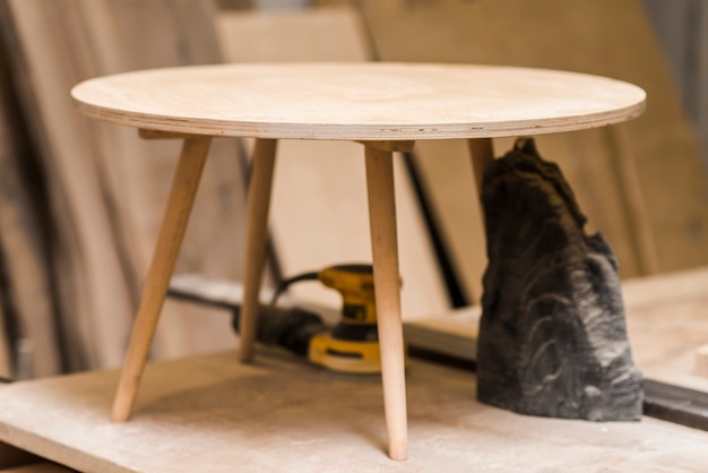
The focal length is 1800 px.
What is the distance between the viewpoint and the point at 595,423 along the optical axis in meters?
2.89

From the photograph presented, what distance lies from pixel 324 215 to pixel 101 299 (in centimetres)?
75

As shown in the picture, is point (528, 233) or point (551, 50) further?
point (551, 50)

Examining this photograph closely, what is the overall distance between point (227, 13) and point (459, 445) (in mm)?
3064

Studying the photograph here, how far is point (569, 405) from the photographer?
292 centimetres

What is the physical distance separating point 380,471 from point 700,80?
159 inches

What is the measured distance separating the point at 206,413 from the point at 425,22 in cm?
282

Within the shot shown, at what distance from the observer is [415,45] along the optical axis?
5527 mm

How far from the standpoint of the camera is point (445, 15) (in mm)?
5624

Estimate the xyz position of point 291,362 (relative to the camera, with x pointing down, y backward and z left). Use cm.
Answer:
(24, -347, 12)

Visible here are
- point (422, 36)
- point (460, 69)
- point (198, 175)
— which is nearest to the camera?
point (198, 175)

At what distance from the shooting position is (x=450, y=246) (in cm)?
543

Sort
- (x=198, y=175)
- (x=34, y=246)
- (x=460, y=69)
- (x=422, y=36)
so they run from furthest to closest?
(x=422, y=36) > (x=34, y=246) > (x=460, y=69) > (x=198, y=175)

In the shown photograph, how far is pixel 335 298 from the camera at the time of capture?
5230 mm

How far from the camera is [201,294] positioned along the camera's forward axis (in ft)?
13.7

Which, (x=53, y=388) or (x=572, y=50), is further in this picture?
(x=572, y=50)

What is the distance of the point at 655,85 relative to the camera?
601cm

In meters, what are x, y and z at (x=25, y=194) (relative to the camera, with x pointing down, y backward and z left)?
(-0.11, -4.70, 0.86)

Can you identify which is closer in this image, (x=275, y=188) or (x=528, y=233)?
(x=528, y=233)

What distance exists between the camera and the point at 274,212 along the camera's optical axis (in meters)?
5.10

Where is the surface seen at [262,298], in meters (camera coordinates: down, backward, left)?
(0.14, -4.06, 0.20)

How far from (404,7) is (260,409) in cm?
283

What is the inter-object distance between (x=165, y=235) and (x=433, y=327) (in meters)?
0.98
